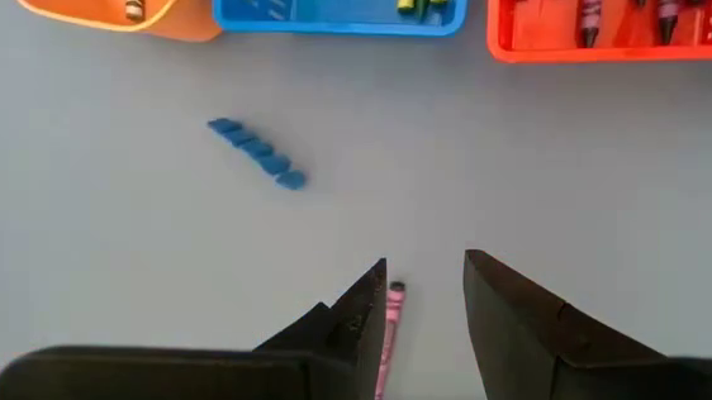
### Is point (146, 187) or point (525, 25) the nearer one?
point (525, 25)

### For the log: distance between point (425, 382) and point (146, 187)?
21.6 cm

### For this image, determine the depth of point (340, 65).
23.3 cm

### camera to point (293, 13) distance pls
23.4 cm

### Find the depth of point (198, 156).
26.3 cm

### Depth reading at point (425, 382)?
24.0 cm

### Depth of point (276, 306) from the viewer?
26.0 cm

